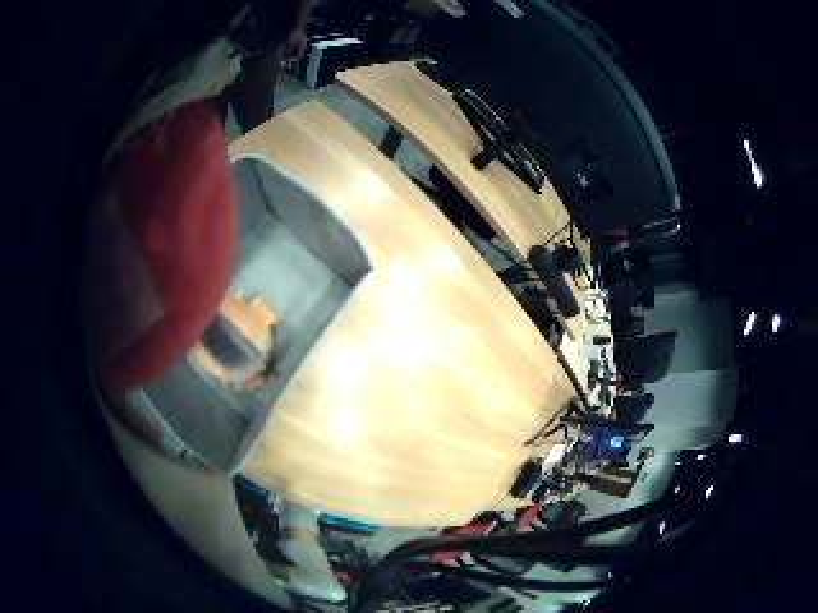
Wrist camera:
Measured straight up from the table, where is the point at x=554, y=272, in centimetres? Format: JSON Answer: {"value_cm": 12.0}
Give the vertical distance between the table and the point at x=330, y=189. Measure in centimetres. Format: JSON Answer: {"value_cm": 0.0}
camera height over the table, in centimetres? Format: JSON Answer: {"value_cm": 36.4}
